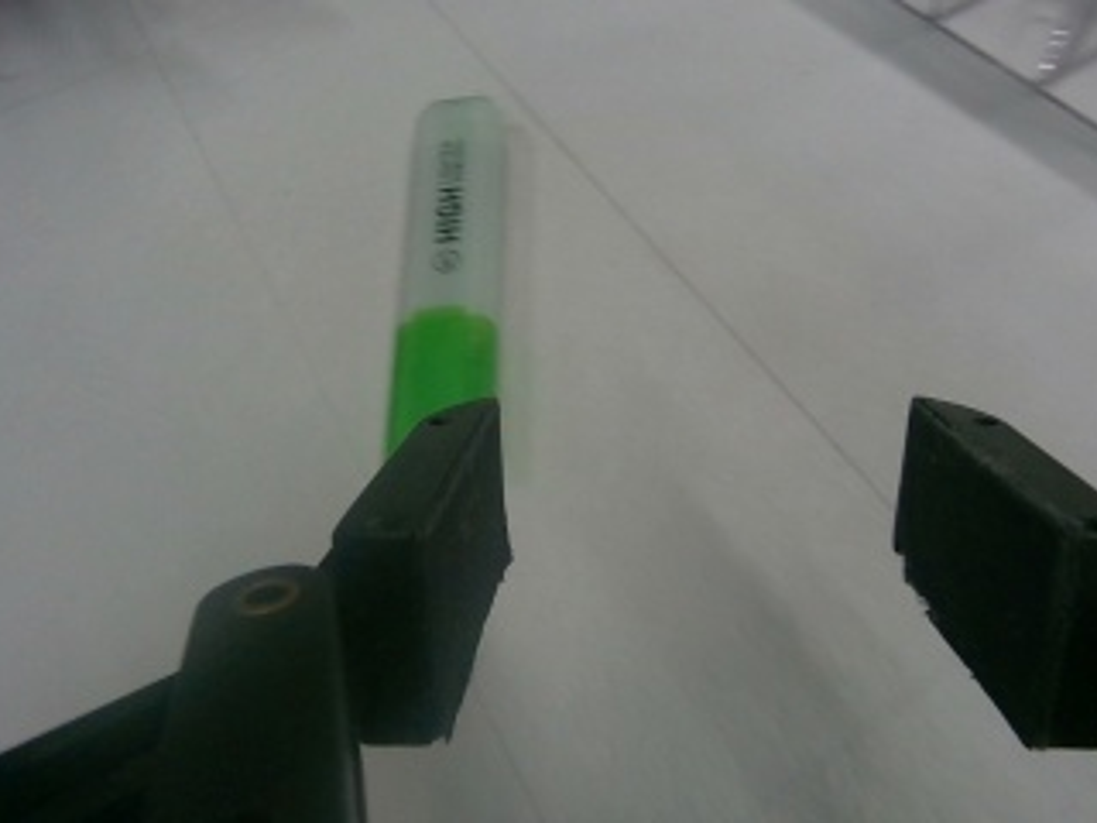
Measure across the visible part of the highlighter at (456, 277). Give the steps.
True size ≈ 2.4 cm
Endpoints: (402, 273), (501, 282)
Size in the image = √((501 − 402)² + (282 − 273)²) = 99 px
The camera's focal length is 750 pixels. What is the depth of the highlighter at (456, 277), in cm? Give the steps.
Depth = focal length × true size ÷ size in the image = 750 × 2.4 ÷ 99 = 18.2 cm
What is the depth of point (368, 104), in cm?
24.1
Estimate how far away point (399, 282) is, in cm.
20.3
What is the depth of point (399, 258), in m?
0.21
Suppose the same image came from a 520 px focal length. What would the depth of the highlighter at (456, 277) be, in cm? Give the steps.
Depth = focal length × true size ÷ size in the image = 520 × 2.4 ÷ 99 = 12.6 cm
